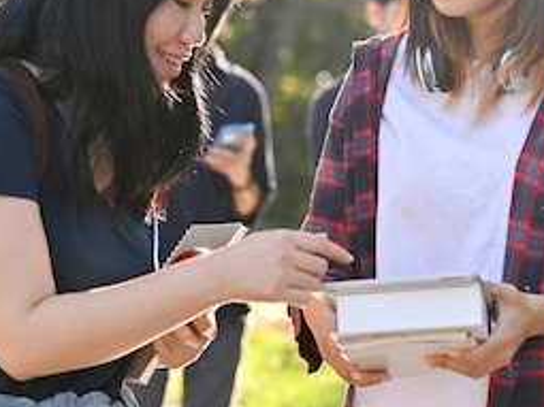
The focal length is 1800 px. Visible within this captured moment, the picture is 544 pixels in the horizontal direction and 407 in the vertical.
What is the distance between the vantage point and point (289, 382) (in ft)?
37.3

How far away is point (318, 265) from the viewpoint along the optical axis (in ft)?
8.17

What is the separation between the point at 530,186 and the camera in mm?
2764

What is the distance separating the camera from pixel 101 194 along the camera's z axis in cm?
272

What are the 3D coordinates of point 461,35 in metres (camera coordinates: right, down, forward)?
(0.31, -0.28, 2.95)

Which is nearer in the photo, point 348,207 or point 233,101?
point 348,207

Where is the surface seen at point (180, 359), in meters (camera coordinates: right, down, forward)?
(-0.15, 0.26, 2.97)

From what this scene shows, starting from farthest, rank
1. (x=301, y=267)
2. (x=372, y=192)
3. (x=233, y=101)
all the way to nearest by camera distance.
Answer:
(x=233, y=101)
(x=372, y=192)
(x=301, y=267)

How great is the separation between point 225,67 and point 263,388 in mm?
5596

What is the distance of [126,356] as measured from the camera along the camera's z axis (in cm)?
288

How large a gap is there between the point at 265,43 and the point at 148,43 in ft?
66.4

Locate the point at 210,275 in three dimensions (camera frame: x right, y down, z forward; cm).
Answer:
(-9, 10, 249)

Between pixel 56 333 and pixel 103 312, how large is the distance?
0.07 meters

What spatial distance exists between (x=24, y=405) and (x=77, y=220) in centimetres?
28

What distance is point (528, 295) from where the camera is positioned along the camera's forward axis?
2.62m

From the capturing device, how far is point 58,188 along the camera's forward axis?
8.59ft

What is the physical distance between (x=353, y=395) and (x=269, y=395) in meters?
7.88

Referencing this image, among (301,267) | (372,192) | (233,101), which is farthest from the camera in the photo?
(233,101)

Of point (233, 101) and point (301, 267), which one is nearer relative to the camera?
point (301, 267)

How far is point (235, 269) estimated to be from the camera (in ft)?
8.13

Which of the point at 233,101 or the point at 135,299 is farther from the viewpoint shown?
the point at 233,101

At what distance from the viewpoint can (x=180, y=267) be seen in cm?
251

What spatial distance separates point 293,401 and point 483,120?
25.2 feet
